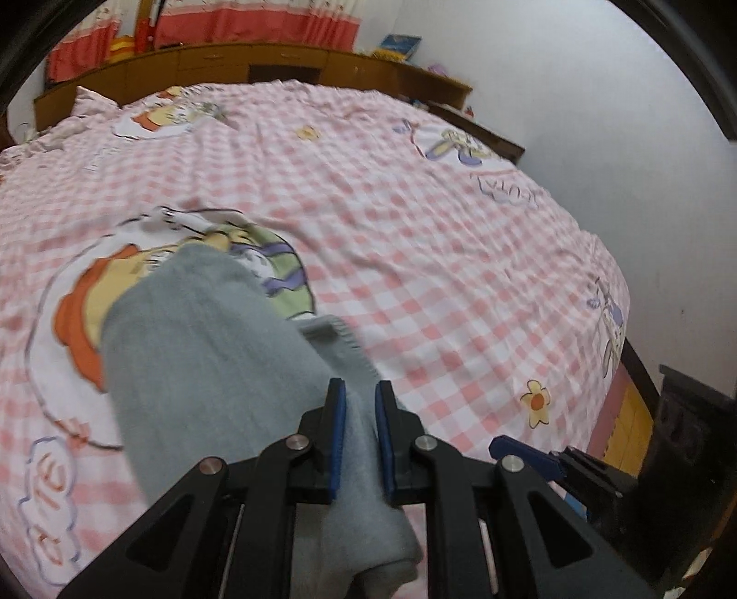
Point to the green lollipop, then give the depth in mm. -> green lollipop not found
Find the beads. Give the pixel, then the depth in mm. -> not visible
Is the spot at pixel (x=324, y=254) nearer the camera than the spot at pixel (x=461, y=96) is? -> yes
At which pixel can you see the bed, and how far away, in mm? -> (x=438, y=238), 365 mm
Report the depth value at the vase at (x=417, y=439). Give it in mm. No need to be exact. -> can't see any vase
